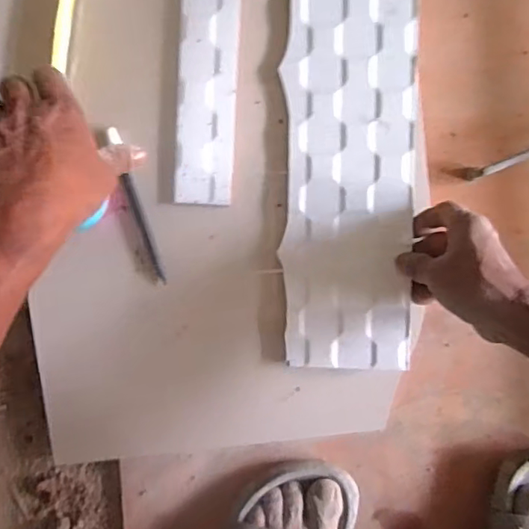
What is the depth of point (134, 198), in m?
0.512
